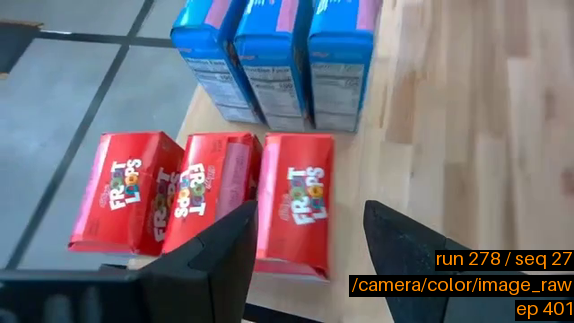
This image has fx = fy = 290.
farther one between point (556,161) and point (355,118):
Point (556,161)
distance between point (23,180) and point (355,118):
1.989 meters
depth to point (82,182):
1.494 meters
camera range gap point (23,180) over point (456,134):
1.138 meters
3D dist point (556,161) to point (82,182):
1.810 meters
